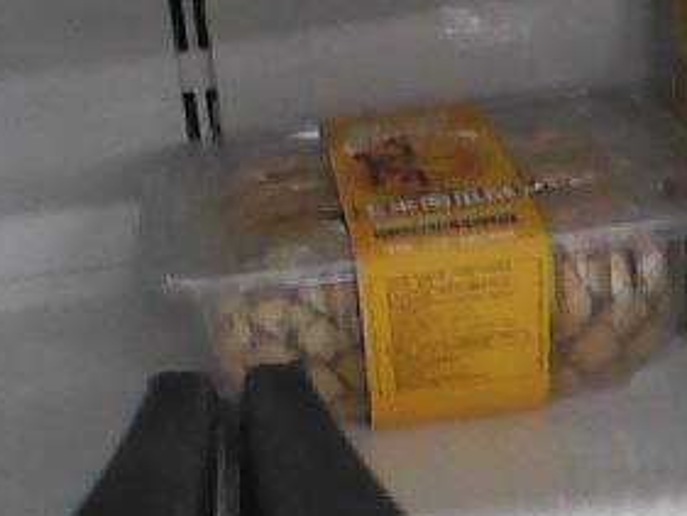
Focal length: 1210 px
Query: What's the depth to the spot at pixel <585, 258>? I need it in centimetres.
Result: Approx. 47.4 centimetres.
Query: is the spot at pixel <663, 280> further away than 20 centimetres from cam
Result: Yes.
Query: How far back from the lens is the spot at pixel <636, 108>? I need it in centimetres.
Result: Approx. 56.9 centimetres.
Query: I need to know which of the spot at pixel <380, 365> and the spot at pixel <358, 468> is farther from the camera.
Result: The spot at pixel <380, 365>.
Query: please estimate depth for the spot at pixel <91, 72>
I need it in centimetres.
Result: Approx. 58.5 centimetres.
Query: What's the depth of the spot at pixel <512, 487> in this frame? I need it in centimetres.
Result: Approx. 47.3 centimetres.
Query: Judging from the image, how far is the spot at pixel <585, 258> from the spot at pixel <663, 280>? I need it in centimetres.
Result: Approx. 4.1 centimetres.
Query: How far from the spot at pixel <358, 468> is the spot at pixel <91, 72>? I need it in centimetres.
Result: Approx. 51.3 centimetres.
